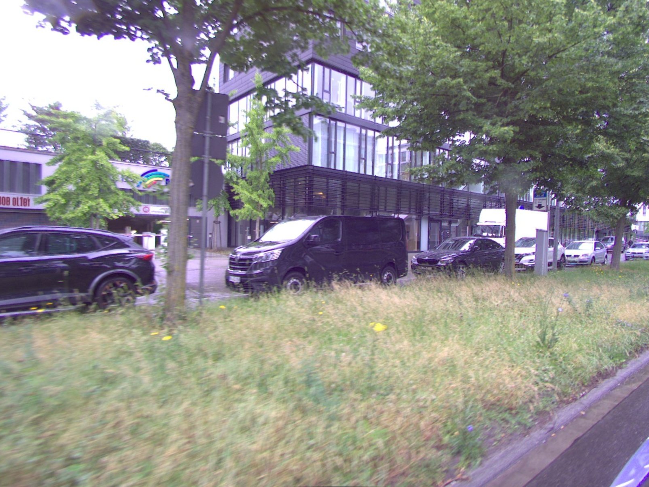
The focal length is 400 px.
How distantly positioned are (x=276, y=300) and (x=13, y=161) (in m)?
24.1

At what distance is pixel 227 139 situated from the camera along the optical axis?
6.21 meters

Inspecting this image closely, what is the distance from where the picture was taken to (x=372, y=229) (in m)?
10.3

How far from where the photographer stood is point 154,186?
5.63 m

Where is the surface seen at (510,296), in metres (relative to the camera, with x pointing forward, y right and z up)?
(7.28, 3.43, -0.94)

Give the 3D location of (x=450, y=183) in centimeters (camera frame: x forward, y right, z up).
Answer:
(915, 289, 133)

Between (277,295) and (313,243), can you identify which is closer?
(277,295)

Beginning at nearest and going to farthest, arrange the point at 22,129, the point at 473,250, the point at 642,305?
the point at 642,305
the point at 473,250
the point at 22,129

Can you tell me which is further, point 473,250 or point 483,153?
point 473,250

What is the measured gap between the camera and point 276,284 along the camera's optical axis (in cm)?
753

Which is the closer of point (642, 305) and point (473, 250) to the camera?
point (642, 305)

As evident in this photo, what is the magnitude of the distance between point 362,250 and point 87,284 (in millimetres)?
5834

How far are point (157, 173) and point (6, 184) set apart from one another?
810cm

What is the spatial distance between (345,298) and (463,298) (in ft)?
6.84

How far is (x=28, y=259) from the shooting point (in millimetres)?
6435

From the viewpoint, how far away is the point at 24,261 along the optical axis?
6.41m

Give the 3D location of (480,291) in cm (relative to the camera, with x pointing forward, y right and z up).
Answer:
(787, 310, -92)

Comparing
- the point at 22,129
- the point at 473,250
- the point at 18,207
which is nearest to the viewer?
the point at 473,250

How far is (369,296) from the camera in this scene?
24.7 ft

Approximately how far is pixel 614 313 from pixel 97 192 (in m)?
18.7

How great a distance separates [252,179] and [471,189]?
2234 centimetres

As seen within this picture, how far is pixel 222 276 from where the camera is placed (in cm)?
523

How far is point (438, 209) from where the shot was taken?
3173 centimetres
